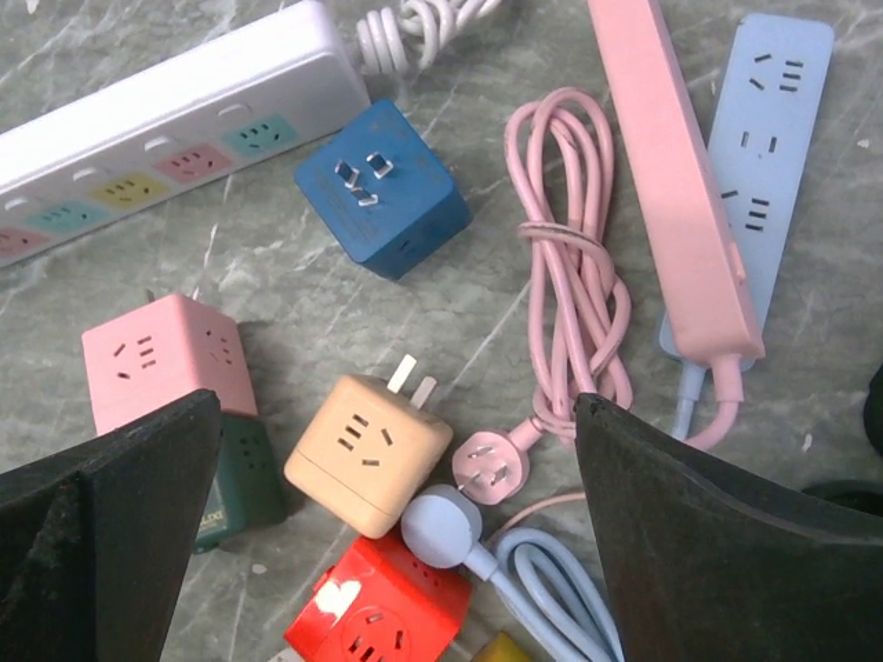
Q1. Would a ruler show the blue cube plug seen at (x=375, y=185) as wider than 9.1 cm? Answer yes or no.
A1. No

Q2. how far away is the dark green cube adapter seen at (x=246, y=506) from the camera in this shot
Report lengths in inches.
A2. Approx. 11.0 in

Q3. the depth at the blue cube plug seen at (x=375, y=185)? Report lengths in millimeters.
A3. Approx. 279 mm

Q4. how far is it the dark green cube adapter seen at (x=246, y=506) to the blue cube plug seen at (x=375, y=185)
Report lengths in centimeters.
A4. Approx. 16.2 cm

